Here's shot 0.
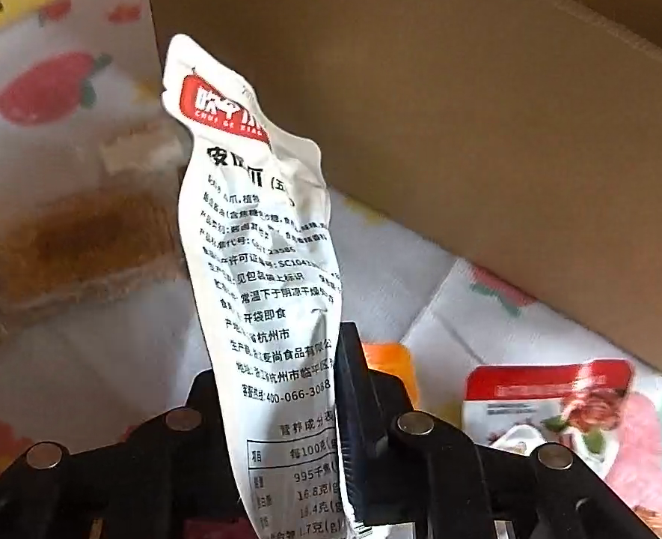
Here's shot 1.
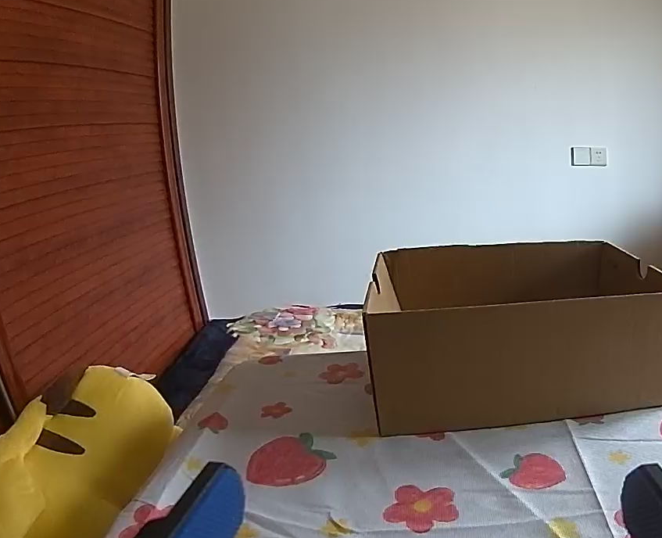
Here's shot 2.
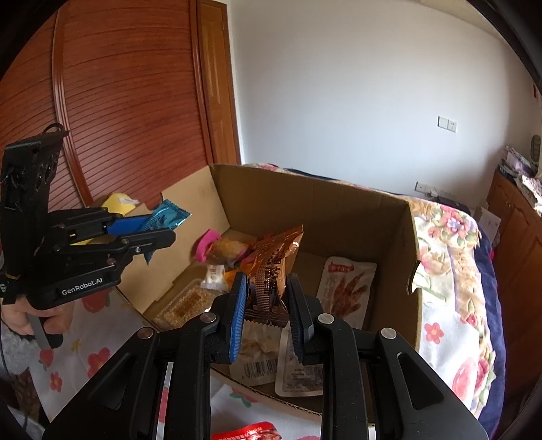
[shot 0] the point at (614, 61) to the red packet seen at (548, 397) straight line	4 inches
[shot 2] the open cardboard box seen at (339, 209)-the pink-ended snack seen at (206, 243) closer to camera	The open cardboard box
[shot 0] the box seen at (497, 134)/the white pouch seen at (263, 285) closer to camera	The white pouch
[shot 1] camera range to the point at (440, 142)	80 inches
